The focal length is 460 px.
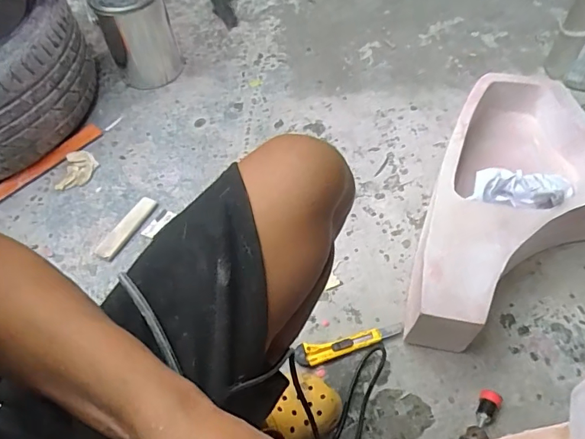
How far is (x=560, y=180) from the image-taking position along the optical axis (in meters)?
0.812

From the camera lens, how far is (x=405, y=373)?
29.35 inches

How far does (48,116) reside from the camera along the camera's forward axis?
0.970m

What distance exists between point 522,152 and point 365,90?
395mm

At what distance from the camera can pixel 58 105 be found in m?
0.983

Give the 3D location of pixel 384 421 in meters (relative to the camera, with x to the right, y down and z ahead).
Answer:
(0.139, 0.307, 0.700)

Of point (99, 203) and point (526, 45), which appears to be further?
point (526, 45)

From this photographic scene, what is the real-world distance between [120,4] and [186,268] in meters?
0.856

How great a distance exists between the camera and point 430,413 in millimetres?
709

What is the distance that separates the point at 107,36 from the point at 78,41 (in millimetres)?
73

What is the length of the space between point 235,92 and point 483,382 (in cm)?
84.2

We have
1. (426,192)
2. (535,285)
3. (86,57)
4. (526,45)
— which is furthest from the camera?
(526,45)

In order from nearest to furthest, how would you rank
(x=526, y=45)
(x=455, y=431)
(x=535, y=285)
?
(x=455, y=431) < (x=535, y=285) < (x=526, y=45)

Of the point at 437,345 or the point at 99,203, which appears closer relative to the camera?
the point at 437,345

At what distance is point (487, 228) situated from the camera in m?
0.726

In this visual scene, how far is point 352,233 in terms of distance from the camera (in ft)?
2.934

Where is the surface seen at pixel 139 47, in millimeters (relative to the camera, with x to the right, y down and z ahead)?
(-368, -413, 1105)

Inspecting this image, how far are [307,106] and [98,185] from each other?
0.513m

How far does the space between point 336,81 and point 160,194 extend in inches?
20.43

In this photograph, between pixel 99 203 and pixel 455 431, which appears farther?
pixel 99 203

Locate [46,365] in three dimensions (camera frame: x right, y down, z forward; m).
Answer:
(-0.141, 0.084, 0.263)

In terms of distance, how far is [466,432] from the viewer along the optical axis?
679mm

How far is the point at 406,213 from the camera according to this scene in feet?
3.015
